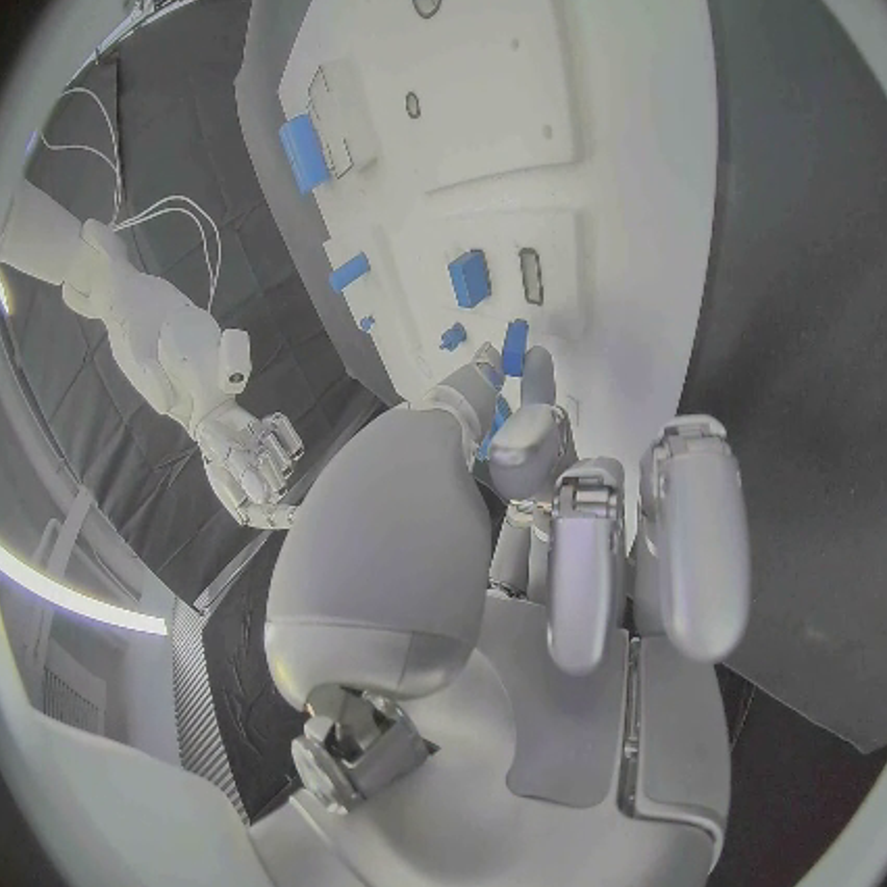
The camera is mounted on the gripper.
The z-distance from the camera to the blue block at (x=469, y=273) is 13.9 cm.
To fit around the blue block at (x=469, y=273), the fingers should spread 2.0 cm.
